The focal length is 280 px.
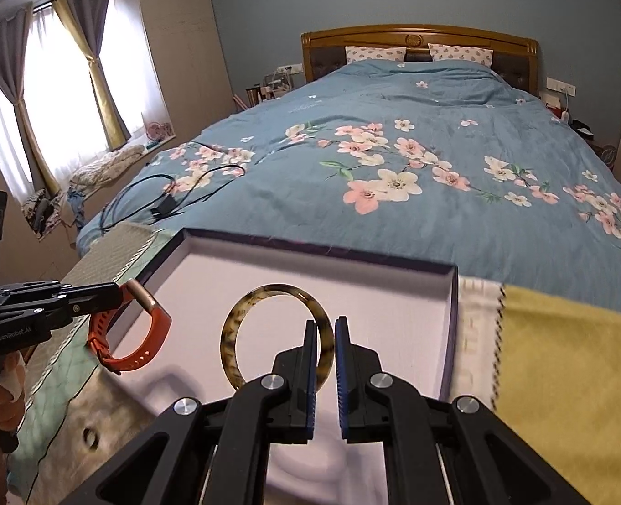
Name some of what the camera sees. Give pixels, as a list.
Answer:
- yellow cloth [596,377]
- tortoiseshell bangle [245,305]

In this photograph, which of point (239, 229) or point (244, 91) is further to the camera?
point (244, 91)

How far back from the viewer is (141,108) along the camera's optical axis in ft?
6.731

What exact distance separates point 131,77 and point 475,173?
9.060ft

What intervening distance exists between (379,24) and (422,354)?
2216mm

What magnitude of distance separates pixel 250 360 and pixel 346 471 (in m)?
0.112

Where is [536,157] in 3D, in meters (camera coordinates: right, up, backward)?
(0.642, 0.279, -0.573)

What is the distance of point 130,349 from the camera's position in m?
0.227

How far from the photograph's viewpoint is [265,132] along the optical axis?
96.7cm

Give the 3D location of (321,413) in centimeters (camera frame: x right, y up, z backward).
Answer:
(0.6, -10.7, -16.5)

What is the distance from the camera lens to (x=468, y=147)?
644 mm

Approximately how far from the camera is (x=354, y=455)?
0.139 meters

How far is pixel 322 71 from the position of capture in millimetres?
1908

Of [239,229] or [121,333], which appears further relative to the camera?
[239,229]

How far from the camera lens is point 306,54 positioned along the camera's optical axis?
73.65 inches

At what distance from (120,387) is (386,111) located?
92.7 centimetres

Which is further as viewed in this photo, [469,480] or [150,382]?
[150,382]

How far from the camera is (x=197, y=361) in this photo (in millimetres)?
210
